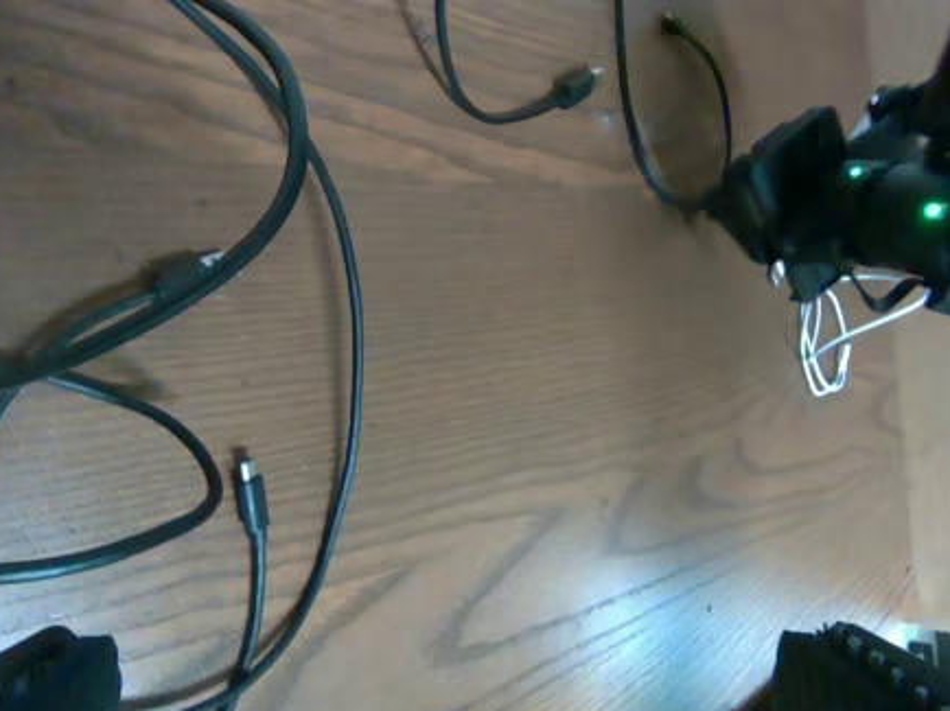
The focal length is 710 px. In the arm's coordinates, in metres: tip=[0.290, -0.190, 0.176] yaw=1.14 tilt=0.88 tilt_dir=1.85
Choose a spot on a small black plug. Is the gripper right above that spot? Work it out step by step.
Small black plug: pixel (576, 84)
Spot straight below the gripper: (46, 523)
Offset right in the image ≈ 0.262 m
Offset up in the image ≈ 0.236 m
Image right, in the arm's axes = (cos(yaw), sin(yaw)) = (cos(1.14), sin(1.14)) = (0.418, 0.909)
Image up, in the arm's axes = (-sin(yaw), cos(yaw)) = (-0.909, 0.418)
Move = offset right × image right + offset up × image up = 0.262 × (0.418, 0.909) + 0.236 × (-0.909, 0.418) = (-0.105, 0.337) m
New position = tip + move = (0.290, -0.190) + (-0.105, 0.337) = (0.185, 0.147) m
Length of the move = √((-0.105)² + 0.337²) = 0.353 m
Lined up (within 0.02 m)? 0.353 ≥ 0.02, so no
